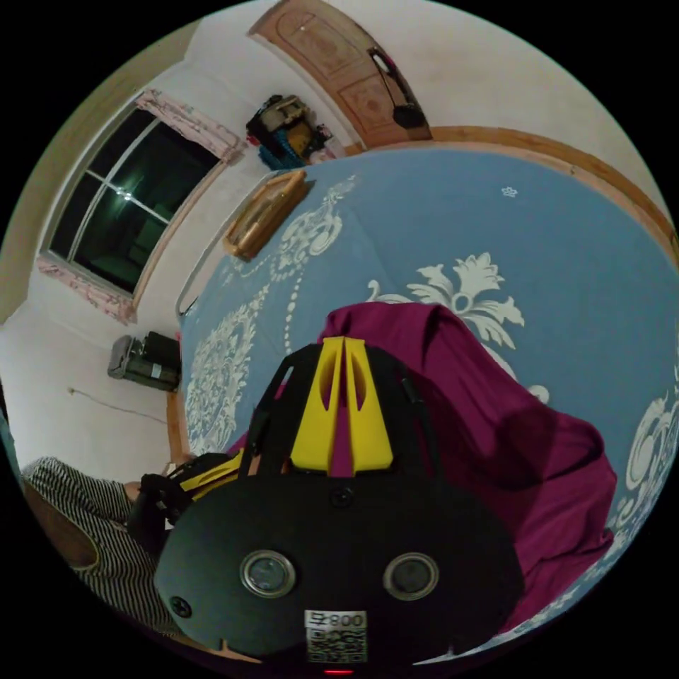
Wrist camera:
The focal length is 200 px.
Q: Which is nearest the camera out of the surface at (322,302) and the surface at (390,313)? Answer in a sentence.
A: From the camera's viewpoint, the closer of the surface at (322,302) and the surface at (390,313) is the surface at (390,313).
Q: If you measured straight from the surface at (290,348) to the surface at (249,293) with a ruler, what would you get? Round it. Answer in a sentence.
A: From the surface at (290,348) to the surface at (249,293) it is 38 cm.
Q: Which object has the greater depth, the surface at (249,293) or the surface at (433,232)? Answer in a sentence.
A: Comparing how far the surface at (249,293) and the surface at (433,232) are from the camera, the farther is the surface at (249,293).
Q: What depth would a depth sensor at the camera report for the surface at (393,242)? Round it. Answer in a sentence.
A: From the lens, the surface at (393,242) is about 38 cm away.
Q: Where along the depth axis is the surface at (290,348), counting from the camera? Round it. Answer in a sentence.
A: The surface at (290,348) lies at roughly 47 cm from the camera.
